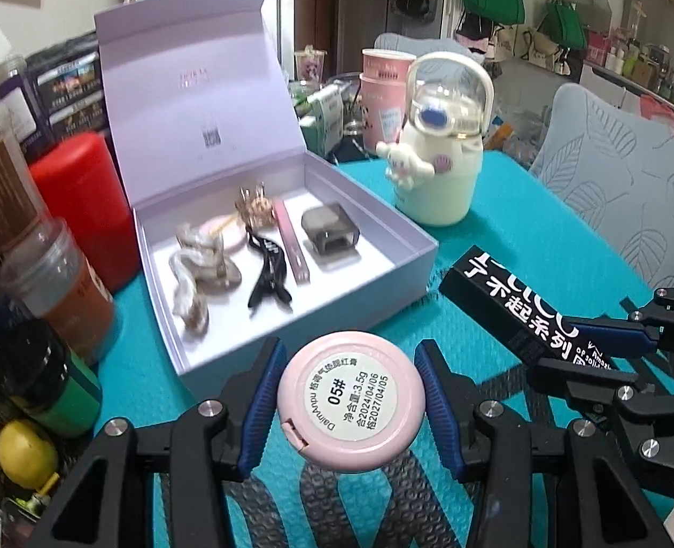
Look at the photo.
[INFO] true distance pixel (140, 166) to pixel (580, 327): 397 mm
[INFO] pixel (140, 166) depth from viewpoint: 294 mm
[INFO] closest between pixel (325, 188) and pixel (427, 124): pixel (427, 124)
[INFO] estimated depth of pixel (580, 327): 126 mm
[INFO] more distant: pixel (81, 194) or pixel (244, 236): pixel (244, 236)
